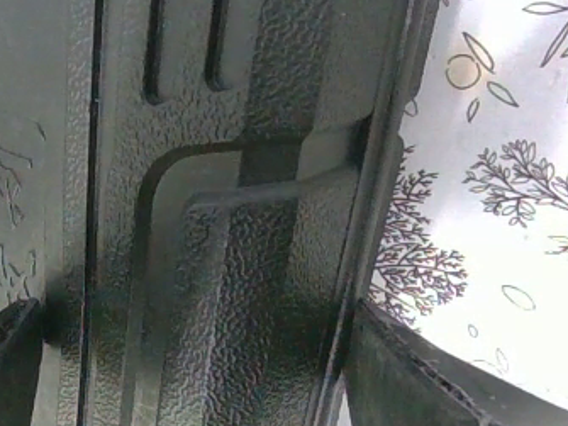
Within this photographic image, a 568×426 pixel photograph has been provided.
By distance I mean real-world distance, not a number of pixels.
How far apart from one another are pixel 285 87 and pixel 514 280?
8.2 cm

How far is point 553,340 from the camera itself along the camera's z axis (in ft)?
0.506

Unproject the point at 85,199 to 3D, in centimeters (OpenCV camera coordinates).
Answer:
(-3.8, -0.3, 12.3)

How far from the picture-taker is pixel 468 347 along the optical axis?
0.164m

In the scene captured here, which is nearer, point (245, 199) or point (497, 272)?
point (245, 199)

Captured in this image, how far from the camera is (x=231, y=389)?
0.118 m

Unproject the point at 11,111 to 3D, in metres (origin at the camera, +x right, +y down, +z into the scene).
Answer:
(-0.055, -0.021, 0.129)

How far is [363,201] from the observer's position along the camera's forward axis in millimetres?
123

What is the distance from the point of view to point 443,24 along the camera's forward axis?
14.8 centimetres

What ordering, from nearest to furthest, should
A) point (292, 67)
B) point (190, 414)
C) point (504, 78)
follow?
point (292, 67) → point (190, 414) → point (504, 78)

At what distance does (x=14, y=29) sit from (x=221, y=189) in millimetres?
54

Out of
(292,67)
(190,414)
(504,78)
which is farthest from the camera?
(504,78)

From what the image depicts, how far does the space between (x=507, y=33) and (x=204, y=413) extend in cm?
9.7

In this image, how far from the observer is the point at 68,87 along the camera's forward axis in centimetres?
11.9

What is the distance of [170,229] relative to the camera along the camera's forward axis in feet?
0.370

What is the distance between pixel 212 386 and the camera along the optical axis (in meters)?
0.117

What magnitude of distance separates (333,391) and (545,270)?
0.053 metres

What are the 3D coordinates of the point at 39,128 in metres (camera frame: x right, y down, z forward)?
(-0.048, -0.017, 0.125)

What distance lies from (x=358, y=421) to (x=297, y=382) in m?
0.015

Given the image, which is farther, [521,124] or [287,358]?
[521,124]

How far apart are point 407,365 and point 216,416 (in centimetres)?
3.7

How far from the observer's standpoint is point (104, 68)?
11.3 cm

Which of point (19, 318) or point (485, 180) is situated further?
point (485, 180)
